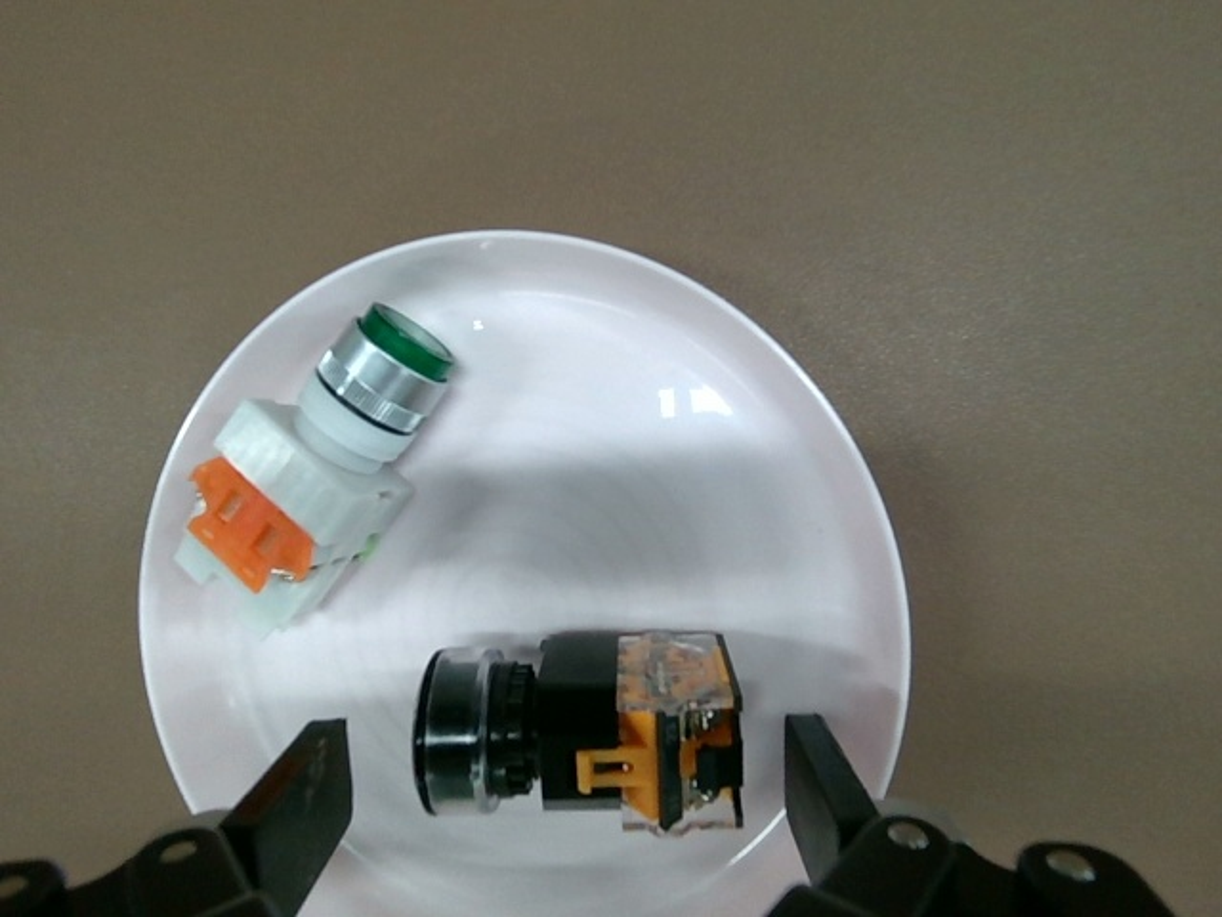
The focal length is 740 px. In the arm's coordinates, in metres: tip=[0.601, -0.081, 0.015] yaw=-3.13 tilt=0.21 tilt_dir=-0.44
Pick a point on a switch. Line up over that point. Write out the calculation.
Switch: at (573, 749)
Spot straight below the gripper: (566, 730)
Offset right in the picture: about 0.005 m
Offset up in the picture: about 0.002 m
Picture right, in the arm's axes = (cos(yaw), sin(yaw)) = (cos(-3.13), sin(-3.13)) = (-1.000, -0.012)
Picture up, in the arm's axes = (-sin(yaw), cos(yaw)) = (0.012, -1.000)
Move = offset right * picture right + offset up * picture up = 0.005 * (-1.000, -0.012) + 0.002 * (0.012, -1.000) = (-0.005, -0.002) m
Goal = tip + move = (0.601, -0.081) + (-0.005, -0.002) = (0.596, -0.083) m
Length of the move = sqrt((-0.005)^2 + (-0.002)^2) = 0.005 m
Lined up to begin with (within 0.02 m)? 0.005 < 0.02, so yes
